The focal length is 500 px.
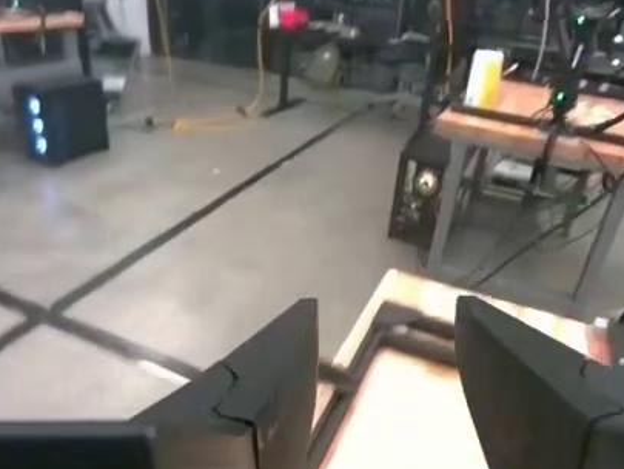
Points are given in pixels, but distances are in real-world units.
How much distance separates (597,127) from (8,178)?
3.21 metres

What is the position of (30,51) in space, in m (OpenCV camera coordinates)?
(-1.910, -1.242, 3.490)

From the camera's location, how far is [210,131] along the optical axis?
410.0cm

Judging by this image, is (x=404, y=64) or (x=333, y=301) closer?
(x=333, y=301)

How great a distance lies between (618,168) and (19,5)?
3.65 m

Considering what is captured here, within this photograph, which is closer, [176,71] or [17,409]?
[17,409]

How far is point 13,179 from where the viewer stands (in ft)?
10.31

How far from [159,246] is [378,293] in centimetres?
197.8

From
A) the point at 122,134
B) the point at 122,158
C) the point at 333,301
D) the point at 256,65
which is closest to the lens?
the point at 333,301

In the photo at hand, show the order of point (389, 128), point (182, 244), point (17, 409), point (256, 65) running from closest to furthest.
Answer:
point (17, 409) < point (182, 244) < point (389, 128) < point (256, 65)

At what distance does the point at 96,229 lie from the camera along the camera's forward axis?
2.66m

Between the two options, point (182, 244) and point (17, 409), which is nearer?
point (17, 409)

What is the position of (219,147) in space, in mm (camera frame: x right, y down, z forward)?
(-692, -659, 3829)

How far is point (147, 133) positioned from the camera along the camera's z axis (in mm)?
4017

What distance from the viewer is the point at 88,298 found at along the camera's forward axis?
2.15 metres

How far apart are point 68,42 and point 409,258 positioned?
2833 millimetres

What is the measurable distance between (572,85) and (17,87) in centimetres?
315.2

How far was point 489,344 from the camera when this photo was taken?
8.4 cm

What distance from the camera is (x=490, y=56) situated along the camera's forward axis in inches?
70.66

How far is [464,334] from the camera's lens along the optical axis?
9.7 cm

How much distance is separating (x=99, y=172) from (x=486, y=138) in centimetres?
254.5

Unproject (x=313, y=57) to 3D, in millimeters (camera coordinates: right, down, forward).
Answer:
(22, -1755, 4951)

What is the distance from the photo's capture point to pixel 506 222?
8.509 feet
